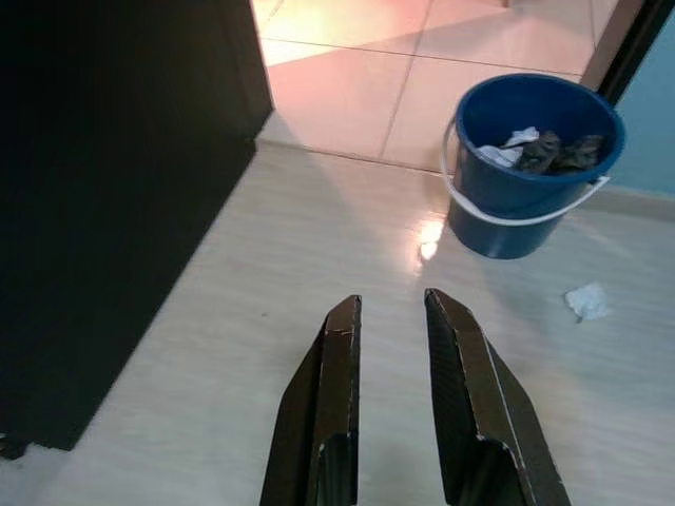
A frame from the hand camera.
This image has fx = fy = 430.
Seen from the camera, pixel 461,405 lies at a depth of 0.073 meters.
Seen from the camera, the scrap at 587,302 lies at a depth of 0.832 meters.
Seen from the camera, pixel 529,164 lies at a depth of 0.804 meters.
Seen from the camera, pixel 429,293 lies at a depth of 0.103 meters.
